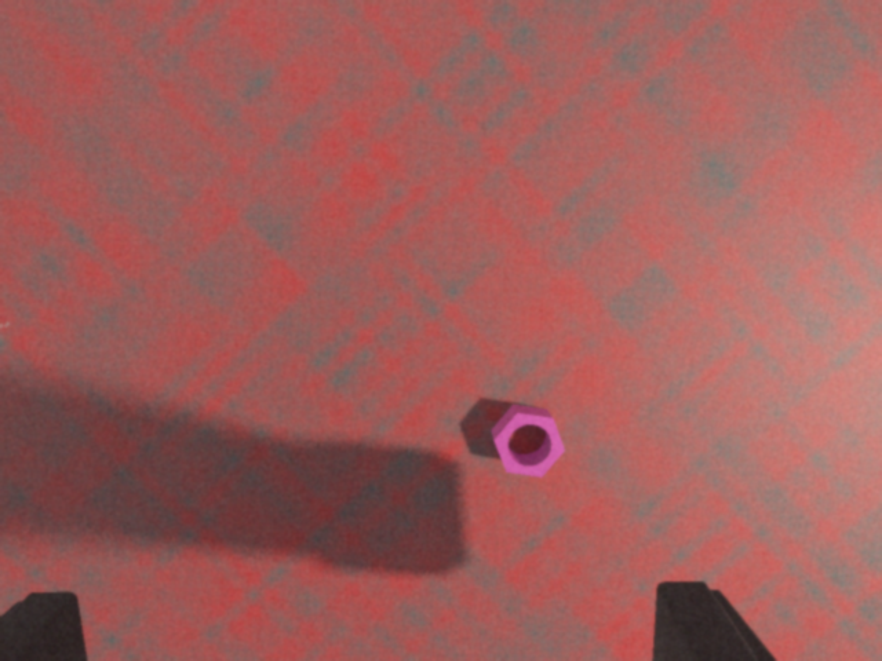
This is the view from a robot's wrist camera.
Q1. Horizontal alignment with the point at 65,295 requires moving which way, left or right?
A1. left

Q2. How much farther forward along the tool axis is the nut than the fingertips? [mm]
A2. 26

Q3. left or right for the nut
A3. right

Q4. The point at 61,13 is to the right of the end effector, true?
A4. No.

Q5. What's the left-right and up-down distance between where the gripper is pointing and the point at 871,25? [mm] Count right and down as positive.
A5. [73, -81]

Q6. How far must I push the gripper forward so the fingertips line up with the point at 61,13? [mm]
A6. 31

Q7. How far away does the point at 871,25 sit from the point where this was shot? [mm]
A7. 96

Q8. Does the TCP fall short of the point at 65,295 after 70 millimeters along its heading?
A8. No.

